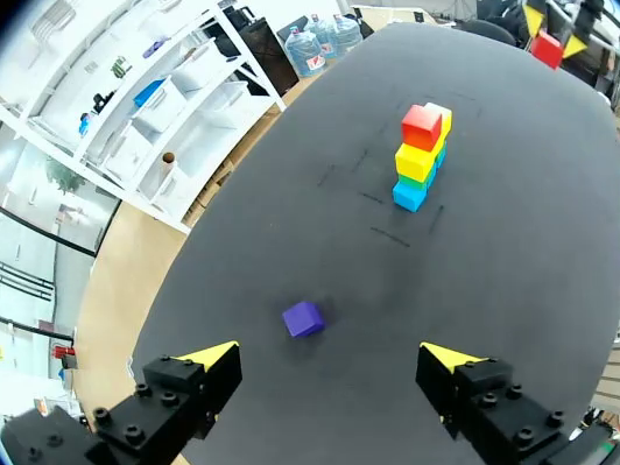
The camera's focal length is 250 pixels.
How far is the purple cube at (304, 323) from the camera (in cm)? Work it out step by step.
True size ~ 3.4 cm
Edge pixels: (296, 306), (310, 334)
Size in the image = sqrt((310 - 296)**2 + (334 - 306)**2) = 31 px
Depth = focal length * true size / size in the image = 250 * 3.4 / 31 = 27.4 cm
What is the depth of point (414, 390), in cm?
22.3
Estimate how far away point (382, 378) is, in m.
0.238
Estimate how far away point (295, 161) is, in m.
0.369
